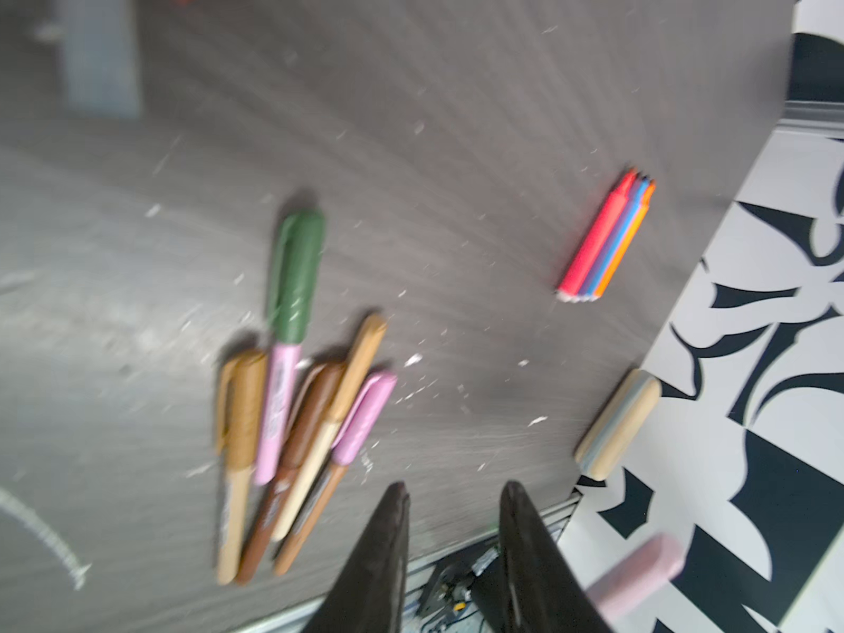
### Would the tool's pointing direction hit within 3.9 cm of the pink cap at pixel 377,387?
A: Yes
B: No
B

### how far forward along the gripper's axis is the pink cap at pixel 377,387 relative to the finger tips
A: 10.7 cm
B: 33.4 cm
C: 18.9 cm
A

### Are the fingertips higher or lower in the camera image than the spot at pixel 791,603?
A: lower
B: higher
B

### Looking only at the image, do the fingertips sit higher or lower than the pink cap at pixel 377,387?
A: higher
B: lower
B

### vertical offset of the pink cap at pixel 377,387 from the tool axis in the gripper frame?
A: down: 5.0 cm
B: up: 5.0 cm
A

